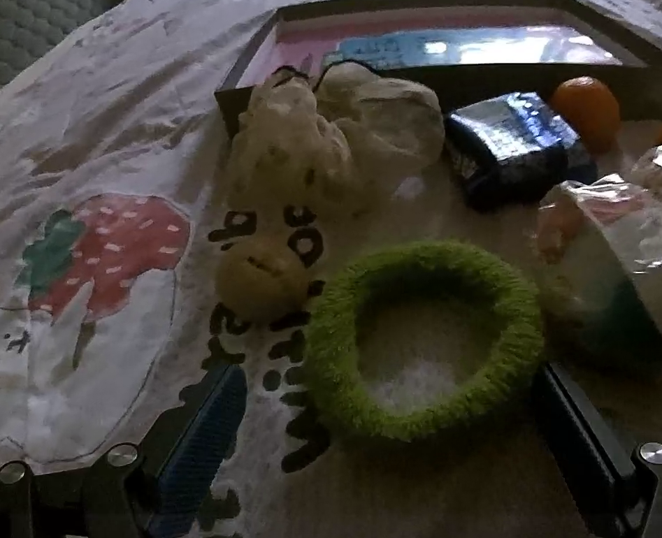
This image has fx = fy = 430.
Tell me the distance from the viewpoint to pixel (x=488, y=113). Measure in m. 0.177 metres.
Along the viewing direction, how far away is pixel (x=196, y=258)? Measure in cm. 18.1 centimetres.
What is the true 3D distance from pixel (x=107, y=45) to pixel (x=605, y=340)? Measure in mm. 651 millimetres.
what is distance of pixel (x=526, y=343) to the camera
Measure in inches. 4.1 inches.
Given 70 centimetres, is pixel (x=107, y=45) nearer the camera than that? Yep.
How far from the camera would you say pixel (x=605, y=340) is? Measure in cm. 9.9 centimetres.
